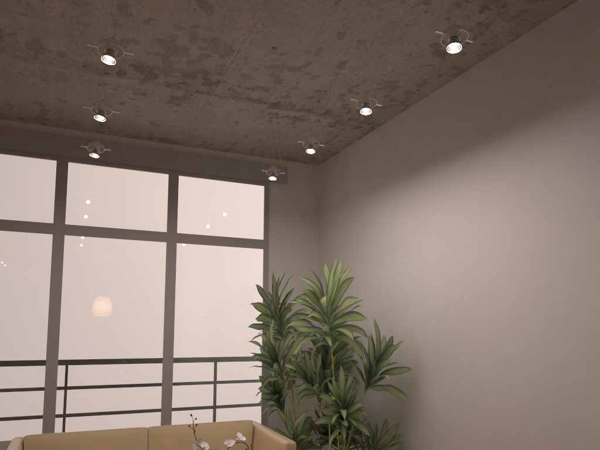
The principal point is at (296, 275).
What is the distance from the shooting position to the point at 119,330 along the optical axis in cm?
487

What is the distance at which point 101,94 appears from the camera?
4113 mm

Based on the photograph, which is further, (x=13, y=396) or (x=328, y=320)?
(x=13, y=396)

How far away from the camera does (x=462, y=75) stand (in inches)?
147

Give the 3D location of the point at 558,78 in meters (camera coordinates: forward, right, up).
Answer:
(2.98, 1.51, 1.14)

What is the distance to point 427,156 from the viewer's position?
13.3ft

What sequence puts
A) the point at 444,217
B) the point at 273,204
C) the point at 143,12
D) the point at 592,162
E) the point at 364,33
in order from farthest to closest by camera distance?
the point at 273,204 → the point at 444,217 → the point at 364,33 → the point at 143,12 → the point at 592,162

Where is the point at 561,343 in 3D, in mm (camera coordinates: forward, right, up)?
(2882, 1479, -381)

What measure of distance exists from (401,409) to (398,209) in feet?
5.46

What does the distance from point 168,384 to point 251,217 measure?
74.9 inches

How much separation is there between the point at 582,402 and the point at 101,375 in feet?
12.8

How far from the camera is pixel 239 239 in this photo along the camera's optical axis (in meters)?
5.41

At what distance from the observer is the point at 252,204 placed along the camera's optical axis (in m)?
5.51

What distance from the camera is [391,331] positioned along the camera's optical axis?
4404 millimetres

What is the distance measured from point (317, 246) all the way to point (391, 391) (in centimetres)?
228

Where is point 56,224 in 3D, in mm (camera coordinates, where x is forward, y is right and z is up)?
(4720, -2187, 466)

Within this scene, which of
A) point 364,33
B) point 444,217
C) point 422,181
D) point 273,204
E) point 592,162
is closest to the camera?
point 592,162

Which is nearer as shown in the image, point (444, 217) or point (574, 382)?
point (574, 382)

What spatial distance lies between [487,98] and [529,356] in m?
1.73

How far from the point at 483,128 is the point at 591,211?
1.06 metres

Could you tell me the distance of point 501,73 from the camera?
339cm

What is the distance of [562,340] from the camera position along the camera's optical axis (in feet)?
9.44
